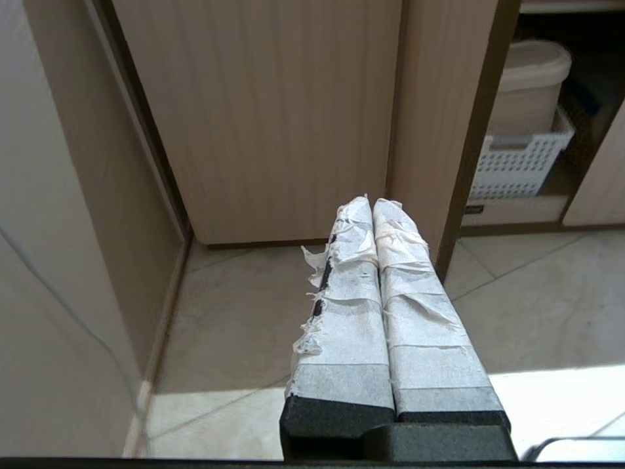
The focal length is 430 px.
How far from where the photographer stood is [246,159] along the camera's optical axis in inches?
32.05

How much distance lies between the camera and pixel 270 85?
2.323ft

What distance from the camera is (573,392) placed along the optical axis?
2.402ft

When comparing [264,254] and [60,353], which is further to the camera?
[264,254]

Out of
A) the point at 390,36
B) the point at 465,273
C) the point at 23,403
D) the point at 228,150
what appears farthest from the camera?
the point at 465,273

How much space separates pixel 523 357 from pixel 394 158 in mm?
456

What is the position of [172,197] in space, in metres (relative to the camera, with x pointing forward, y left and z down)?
(0.916, 0.295, -0.080)

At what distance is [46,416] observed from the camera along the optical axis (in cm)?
49.8

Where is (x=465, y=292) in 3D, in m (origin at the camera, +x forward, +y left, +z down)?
(0.902, -0.333, 0.126)

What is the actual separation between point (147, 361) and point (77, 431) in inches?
8.60

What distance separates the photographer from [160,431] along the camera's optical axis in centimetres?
73.3

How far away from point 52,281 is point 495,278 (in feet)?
2.71

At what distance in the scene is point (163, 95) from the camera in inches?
28.33

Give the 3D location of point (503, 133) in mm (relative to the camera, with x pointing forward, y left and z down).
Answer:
(836, -386, -204)

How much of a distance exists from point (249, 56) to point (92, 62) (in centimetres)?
22.9

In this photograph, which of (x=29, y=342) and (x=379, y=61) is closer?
(x=29, y=342)

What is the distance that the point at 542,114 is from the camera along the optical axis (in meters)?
0.81

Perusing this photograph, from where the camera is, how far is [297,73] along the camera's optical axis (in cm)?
69.4

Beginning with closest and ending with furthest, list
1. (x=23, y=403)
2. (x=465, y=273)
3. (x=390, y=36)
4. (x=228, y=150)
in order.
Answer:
(x=23, y=403) < (x=390, y=36) < (x=228, y=150) < (x=465, y=273)

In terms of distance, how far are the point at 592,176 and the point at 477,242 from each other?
27.9cm

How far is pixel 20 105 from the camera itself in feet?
1.57

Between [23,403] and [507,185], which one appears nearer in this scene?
[23,403]

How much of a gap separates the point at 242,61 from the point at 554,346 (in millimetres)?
773
